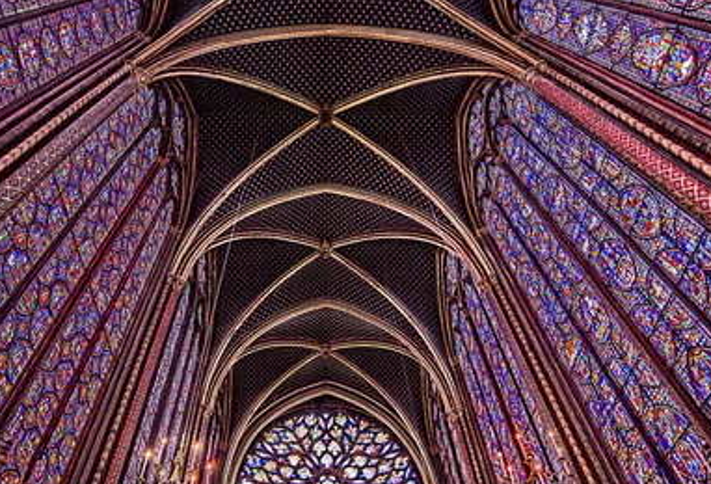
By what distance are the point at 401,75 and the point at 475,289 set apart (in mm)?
5978

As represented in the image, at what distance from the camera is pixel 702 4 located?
284 inches

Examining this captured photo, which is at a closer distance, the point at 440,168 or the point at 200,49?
the point at 200,49

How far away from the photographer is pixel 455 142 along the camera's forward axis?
1523 cm

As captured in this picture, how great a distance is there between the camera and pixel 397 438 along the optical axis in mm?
20529

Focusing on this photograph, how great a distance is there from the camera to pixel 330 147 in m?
15.7

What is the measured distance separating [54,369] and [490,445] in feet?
33.0

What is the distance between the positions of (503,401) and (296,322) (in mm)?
9238

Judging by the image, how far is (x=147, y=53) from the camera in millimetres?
10772

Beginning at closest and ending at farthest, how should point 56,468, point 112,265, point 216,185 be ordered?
point 56,468, point 112,265, point 216,185

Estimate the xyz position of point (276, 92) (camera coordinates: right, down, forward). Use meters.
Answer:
(-2.00, -3.79, 14.30)

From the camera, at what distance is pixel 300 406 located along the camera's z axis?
2148cm

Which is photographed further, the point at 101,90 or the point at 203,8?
the point at 203,8

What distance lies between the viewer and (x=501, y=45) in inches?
456

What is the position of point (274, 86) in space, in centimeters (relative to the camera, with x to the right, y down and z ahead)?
(-206, -395, 1436)

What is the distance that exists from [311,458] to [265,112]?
1277 centimetres

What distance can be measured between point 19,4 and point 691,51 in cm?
921

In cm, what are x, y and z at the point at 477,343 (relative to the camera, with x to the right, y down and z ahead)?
(338, 282, 1460)

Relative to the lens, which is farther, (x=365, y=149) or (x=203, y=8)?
(x=365, y=149)

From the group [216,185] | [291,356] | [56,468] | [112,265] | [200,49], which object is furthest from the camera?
[291,356]

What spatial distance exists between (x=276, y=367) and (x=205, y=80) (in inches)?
436

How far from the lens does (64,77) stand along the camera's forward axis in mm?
8562

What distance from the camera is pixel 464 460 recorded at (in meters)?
14.2
